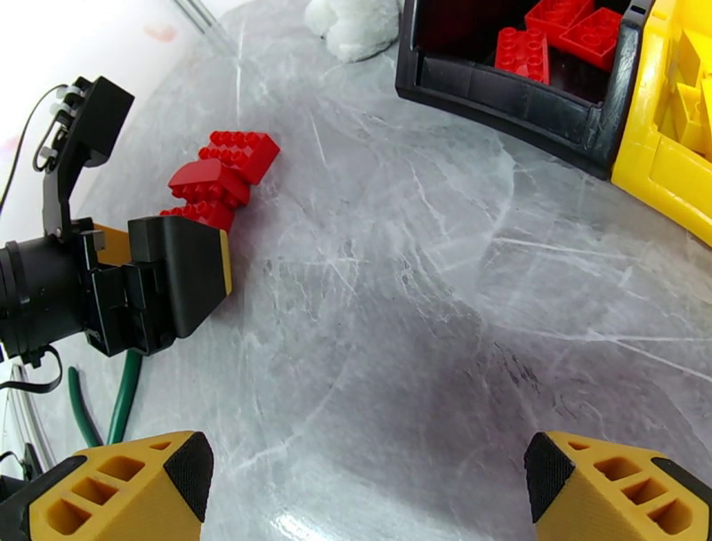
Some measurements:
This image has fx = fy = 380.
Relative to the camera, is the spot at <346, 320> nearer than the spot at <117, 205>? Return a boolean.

true

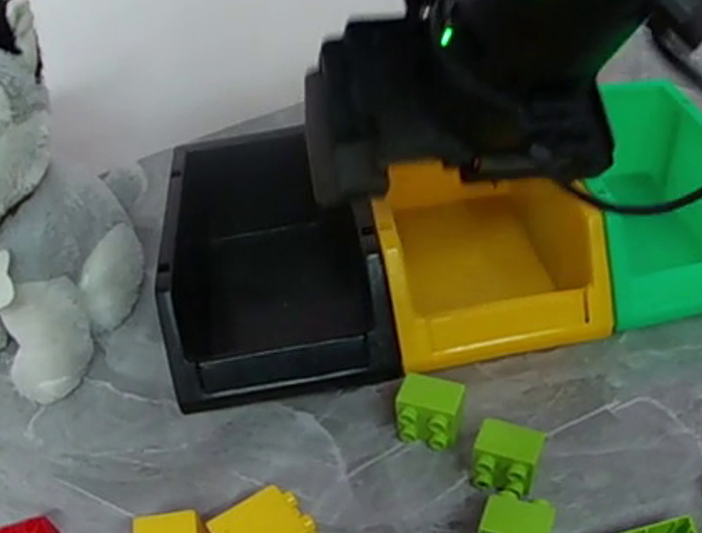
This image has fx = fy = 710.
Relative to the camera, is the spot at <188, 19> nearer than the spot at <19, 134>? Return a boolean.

false

